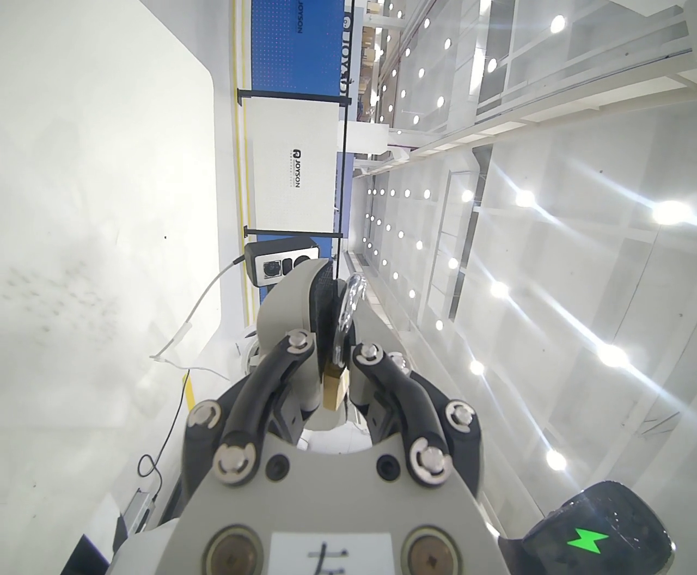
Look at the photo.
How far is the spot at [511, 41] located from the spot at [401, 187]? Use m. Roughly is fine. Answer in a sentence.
A straight line from the spot at [511, 41] to the spot at [401, 187] would be 4.2 meters long.
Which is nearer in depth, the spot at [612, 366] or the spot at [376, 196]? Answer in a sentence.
Out of the spot at [612, 366] and the spot at [376, 196], closest to the camera is the spot at [612, 366].
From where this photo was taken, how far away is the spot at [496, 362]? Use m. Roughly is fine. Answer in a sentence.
In this image, the depth of the spot at [496, 362] is roughly 5.3 meters.
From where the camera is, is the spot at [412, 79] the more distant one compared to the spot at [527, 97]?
Yes.
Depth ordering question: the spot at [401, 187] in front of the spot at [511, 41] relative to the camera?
No.
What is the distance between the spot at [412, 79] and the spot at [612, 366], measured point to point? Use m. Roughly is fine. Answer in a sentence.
The spot at [612, 366] lies at a distance from the spot at [412, 79] of about 8.3 meters.
